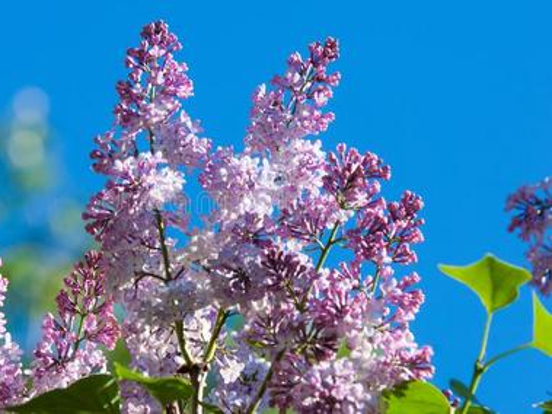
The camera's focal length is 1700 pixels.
From this vantage point, how far off is the green leaf at x=491, y=280 (inches)? Digits only.
35.7
